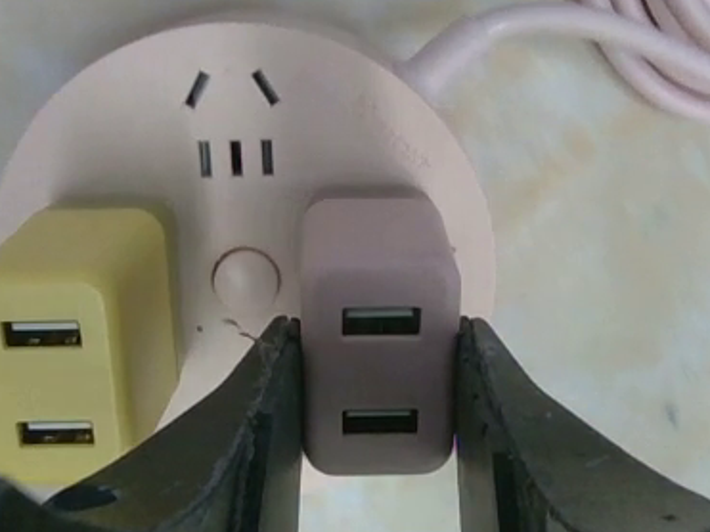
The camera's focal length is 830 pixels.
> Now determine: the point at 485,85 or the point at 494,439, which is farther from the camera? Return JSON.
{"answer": "point at 485,85"}
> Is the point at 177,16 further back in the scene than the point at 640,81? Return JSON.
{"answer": false}
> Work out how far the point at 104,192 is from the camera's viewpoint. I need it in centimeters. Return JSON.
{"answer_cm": 16.5}
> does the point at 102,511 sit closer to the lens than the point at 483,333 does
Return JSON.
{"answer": true}
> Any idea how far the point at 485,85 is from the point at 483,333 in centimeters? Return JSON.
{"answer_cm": 10.3}
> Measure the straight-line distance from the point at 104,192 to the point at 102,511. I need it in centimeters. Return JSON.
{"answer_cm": 10.5}
